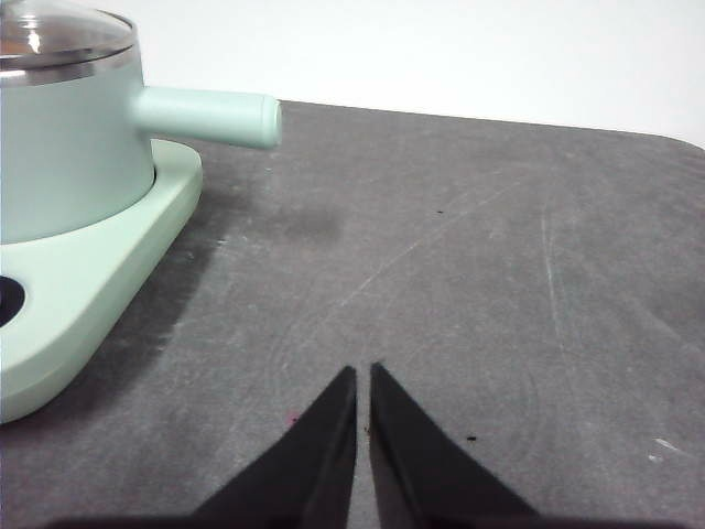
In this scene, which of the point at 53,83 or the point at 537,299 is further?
the point at 537,299

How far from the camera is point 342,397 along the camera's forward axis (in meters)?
0.102

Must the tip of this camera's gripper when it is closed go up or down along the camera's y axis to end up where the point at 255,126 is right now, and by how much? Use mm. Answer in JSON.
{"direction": "up", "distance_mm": 108}

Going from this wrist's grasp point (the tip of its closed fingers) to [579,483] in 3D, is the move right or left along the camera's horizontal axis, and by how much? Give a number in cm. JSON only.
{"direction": "right", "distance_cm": 10.3}

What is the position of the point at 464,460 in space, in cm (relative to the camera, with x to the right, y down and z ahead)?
(1.6, 3.1, 7.9)

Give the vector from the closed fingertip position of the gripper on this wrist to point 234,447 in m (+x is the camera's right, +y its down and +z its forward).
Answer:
(-0.061, 0.058, 0.114)

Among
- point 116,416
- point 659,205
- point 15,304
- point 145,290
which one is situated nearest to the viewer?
point 15,304

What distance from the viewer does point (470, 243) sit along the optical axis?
417 millimetres

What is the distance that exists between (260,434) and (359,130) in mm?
458

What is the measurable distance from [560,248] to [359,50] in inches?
15.93

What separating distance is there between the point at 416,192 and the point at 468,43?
0.287 metres

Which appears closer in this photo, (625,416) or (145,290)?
(625,416)

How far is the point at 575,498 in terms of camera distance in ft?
0.756

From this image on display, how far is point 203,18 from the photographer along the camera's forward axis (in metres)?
0.656

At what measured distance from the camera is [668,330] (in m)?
0.340

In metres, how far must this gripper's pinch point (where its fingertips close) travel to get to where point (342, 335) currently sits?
0.187

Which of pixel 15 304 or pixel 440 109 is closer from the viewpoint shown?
pixel 15 304

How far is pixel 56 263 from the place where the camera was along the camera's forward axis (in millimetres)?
252

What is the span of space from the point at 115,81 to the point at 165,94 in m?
0.029

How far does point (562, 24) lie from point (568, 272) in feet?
1.328

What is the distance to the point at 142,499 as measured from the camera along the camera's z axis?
212mm

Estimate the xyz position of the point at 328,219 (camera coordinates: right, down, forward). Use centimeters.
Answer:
(-2.8, -3.7, 42.9)

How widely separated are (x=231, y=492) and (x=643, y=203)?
1.798 ft

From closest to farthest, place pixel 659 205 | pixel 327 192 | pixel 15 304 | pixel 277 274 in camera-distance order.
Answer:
pixel 15 304 → pixel 277 274 → pixel 327 192 → pixel 659 205

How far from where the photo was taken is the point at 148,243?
0.946ft

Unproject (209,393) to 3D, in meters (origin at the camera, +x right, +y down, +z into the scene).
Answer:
(-0.080, 0.069, 0.262)

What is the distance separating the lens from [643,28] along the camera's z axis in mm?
629
